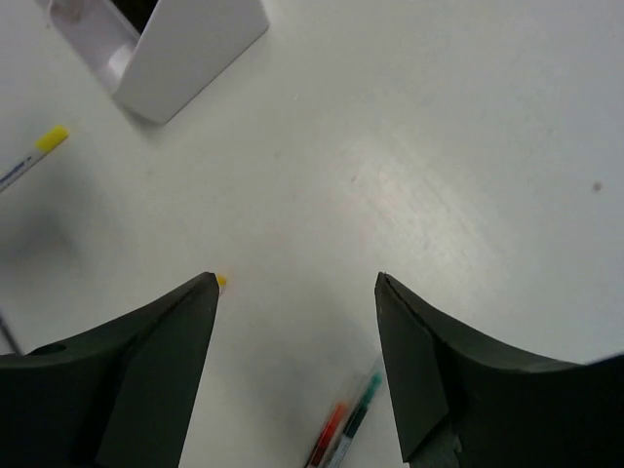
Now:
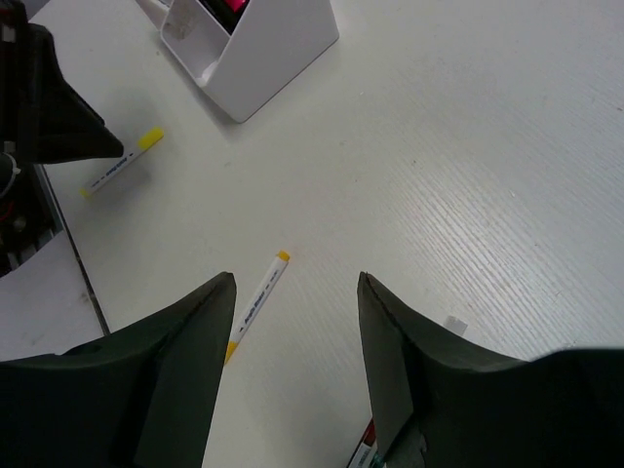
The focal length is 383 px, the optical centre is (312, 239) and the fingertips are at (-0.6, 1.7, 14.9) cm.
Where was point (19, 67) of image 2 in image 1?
out of view
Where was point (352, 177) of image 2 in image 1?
[290, 194]
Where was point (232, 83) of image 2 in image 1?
[146, 88]
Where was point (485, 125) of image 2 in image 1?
[424, 140]
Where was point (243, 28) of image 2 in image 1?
[154, 29]
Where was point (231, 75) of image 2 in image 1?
[144, 80]
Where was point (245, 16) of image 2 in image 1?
[154, 15]
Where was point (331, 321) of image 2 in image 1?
[276, 345]
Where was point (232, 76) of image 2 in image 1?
[145, 81]
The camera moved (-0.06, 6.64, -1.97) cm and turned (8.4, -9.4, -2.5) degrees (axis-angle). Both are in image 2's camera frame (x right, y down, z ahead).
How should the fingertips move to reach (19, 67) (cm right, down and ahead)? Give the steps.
In image 1: out of view, so can't triangulate
Depth ≈ 26.6 cm
Right of the camera ≈ -20.6 cm
Down from the camera ≈ -12.1 cm
Offset = (right, down, depth) − fingertips = (-20.6, -12.1, 26.6) − (-0.6, 1.7, 14.9) = (-20.0, -13.8, 11.7) cm
Is that point where the fingertips would close? no
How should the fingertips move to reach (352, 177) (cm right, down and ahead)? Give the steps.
In image 1: (290, 194)
Lens distortion: small
Corrected for the turn = (290, 194) rotated by (-8.4, 9.4, 2.5) degrees = (354, 251)
Shift in y = 251 − 177 = 74 px
Pixels from centre = 251 − 239 = 12 px
Depth = (focal length × move down − pixels from centre × move ahead) ÷ shift = (383 × 6.64 − 12 × (-1.97)) ÷ 74 = (2543.12 − (-23.64)) ÷ 74 = 2566.76 ÷ 74 = 34.7 cm
Right of the camera = (x − centre x) × depth ÷ focal length = (352 − 312) × 34.7 ÷ 383 = 3.6 cm
Down from the camera = (y − centre y) × depth ÷ focal length = (177 − 239) × 34.7 ÷ 383 = -5.6 cm
Offset = (right, down, depth) − fingertips = (3.6, -5.6, 34.7) − (-0.6, 1.7, 14.9) = (4.2, -7.3, 19.8) cm
Is that point where the fingertips would close? no
